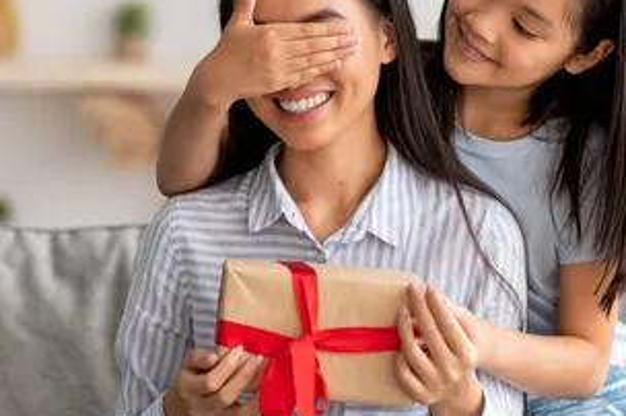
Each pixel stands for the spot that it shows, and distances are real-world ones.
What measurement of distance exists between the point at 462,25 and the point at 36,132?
3.14 metres

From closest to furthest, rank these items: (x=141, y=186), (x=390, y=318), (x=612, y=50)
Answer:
(x=390, y=318), (x=612, y=50), (x=141, y=186)

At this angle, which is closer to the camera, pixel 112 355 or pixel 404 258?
pixel 404 258

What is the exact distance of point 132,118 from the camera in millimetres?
4632

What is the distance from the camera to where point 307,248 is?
1820mm

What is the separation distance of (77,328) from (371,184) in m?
0.55

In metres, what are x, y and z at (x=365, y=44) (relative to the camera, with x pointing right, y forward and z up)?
(0.06, 1.76, 0.17)

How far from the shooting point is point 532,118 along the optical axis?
6.54ft

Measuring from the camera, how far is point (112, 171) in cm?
488

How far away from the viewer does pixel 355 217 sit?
1.81 m

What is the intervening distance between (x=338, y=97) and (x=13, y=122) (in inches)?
129

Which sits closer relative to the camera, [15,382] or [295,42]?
[295,42]

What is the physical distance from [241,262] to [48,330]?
0.64m

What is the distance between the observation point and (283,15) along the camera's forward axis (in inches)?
68.0

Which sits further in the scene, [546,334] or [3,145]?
[3,145]

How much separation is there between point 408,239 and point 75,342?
57cm

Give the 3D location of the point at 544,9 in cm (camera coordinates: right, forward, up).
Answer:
(26, 186, 22)

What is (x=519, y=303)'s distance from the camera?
1.83 meters

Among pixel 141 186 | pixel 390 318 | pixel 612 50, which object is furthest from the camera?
pixel 141 186

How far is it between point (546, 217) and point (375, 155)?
0.23m

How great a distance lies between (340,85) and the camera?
5.73ft

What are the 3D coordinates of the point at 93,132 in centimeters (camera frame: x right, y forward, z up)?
(-63, 474, 21)

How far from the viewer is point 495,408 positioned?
5.77ft
